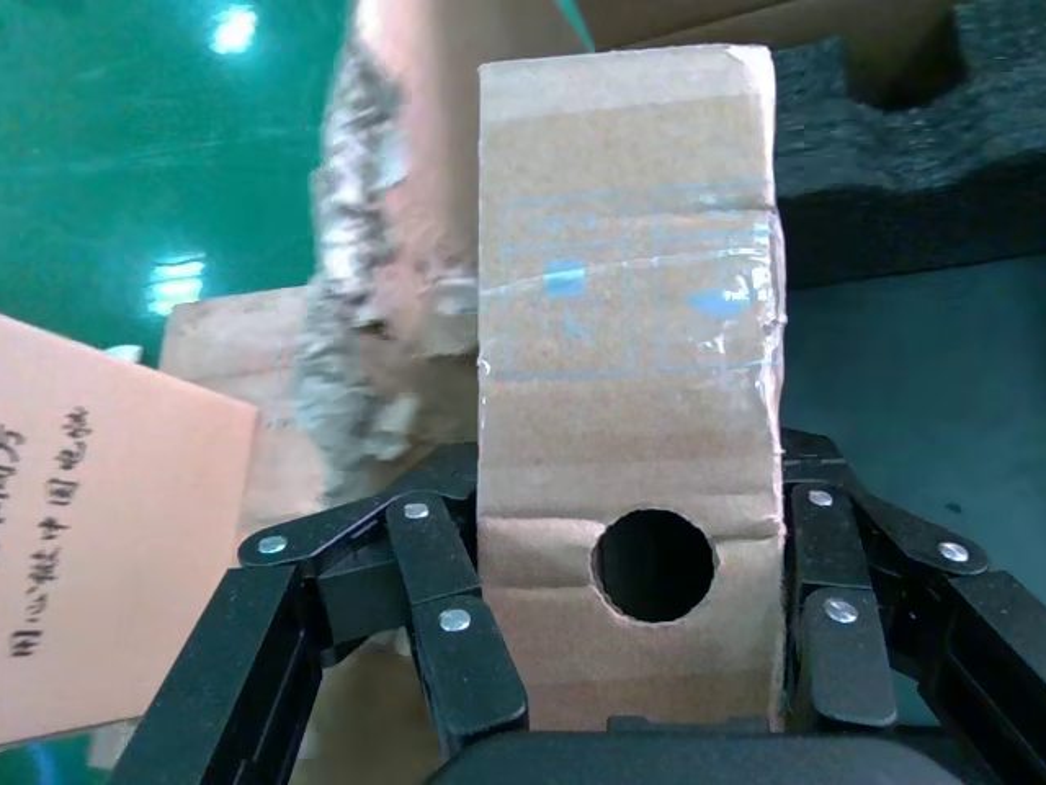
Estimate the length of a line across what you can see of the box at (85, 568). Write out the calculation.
True span ≈ 42.8 cm
Opposite edges: (85, 347), (85, 725)
Span in the image = 725 - 347 = 378 px
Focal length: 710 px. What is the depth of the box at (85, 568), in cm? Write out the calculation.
Depth = focal length * true span / span in the image = 710 * 42.8 / 378 = 80.4 cm
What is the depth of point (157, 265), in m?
1.501
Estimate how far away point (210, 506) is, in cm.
102.1
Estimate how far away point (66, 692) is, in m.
0.759
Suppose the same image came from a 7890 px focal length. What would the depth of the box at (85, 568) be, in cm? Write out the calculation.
Depth = focal length * true span / span in the image = 7890 * 42.8 / 378 = 893.4 cm
